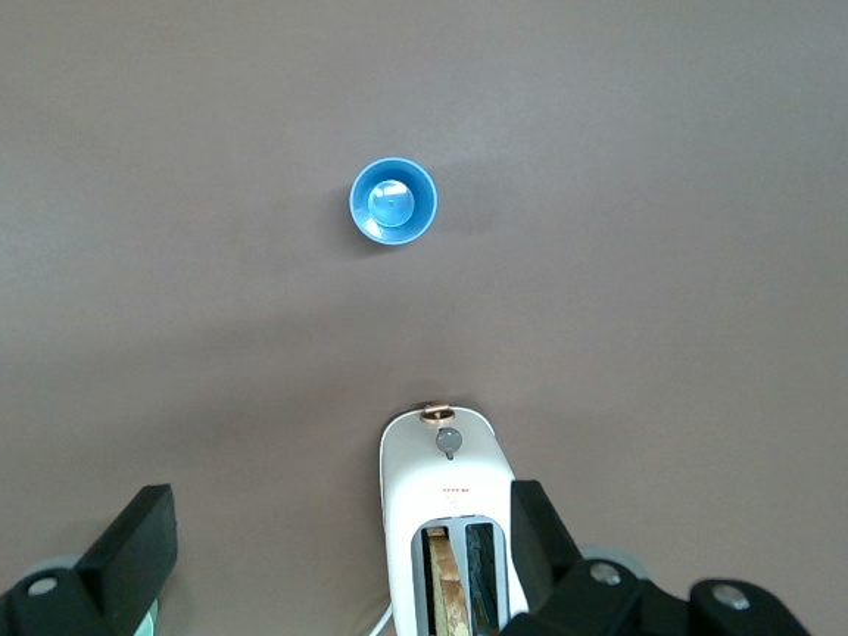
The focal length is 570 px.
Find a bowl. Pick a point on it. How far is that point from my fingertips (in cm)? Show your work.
Where the fingertips would meet: pixel (343, 492), depth ≈ 16.4 cm
Bowl: pixel (395, 198), depth ≈ 60.6 cm
Ahead = object depth − fingertip depth = 60.6 − 16.4 = 44.2 cm
Right of the fingertips ≈ 2.6 cm
Down from the fingertips ≈ -15.2 cm
Distance = √(ahead² + right² + down²) = √(44.2² + 2.6² + (-15.2)²) = 46.8 cm
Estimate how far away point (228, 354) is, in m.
0.669
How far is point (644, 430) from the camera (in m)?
0.676
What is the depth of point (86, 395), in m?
0.677
